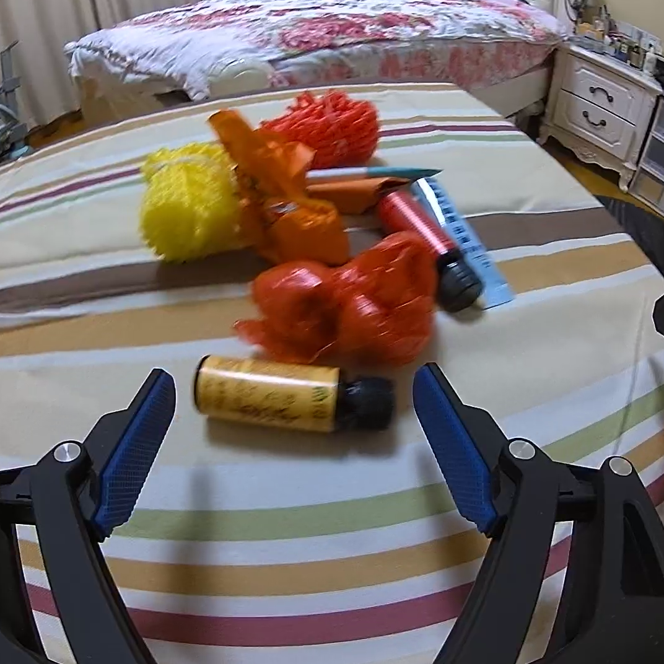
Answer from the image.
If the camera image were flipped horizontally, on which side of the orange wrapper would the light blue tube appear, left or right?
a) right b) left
b
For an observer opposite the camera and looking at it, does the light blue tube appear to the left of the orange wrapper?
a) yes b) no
a
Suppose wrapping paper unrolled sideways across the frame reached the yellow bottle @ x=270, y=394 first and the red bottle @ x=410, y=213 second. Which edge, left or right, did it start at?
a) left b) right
a
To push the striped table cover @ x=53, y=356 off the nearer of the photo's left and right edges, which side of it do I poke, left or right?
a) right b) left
a
